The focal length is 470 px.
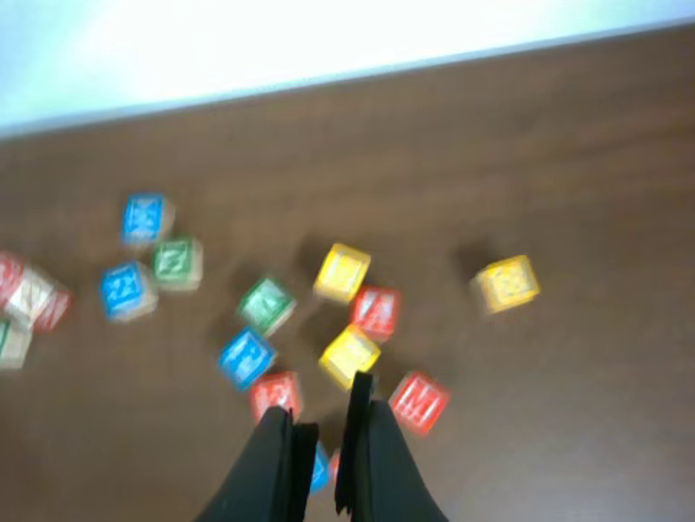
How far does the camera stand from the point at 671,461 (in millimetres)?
361

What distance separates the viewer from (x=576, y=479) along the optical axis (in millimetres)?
357

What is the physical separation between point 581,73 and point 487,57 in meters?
0.08

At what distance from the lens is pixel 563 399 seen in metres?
0.37

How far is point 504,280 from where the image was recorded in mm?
356

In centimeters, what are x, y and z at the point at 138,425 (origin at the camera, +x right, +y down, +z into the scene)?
(-16.7, 13.1, 35.8)

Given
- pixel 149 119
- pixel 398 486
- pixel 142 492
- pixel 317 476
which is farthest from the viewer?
pixel 149 119

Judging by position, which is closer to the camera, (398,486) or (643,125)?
(398,486)

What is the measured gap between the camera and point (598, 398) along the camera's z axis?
370 millimetres

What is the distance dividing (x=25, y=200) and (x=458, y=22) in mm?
408

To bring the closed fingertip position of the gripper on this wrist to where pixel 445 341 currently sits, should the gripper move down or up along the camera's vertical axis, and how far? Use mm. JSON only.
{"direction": "down", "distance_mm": 28}

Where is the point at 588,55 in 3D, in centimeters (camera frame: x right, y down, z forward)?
(20.9, -18.0, 43.2)

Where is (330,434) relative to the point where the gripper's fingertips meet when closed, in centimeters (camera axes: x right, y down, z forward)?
(-0.3, 9.8, 26.6)

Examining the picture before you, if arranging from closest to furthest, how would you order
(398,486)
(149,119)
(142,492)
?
(398,486)
(142,492)
(149,119)

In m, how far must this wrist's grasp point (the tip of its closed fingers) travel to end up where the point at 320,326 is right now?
0.28

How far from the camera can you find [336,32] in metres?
0.38

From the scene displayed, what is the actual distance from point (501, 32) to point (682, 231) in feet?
0.71

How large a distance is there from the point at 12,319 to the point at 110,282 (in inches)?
3.47

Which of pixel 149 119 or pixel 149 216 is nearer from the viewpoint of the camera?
pixel 149 216

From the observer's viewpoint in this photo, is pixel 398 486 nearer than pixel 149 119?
Yes

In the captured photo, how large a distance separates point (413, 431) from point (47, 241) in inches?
13.72

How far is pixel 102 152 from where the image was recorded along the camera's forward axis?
16.06 inches

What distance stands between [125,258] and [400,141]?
259 millimetres

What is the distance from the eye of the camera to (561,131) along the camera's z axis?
0.42m

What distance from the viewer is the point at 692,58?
1.419 ft

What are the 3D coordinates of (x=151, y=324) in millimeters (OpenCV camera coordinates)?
(-163, 52, 375)

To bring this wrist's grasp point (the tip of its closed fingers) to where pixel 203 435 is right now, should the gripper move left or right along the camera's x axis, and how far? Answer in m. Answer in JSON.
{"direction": "left", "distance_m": 0.103}
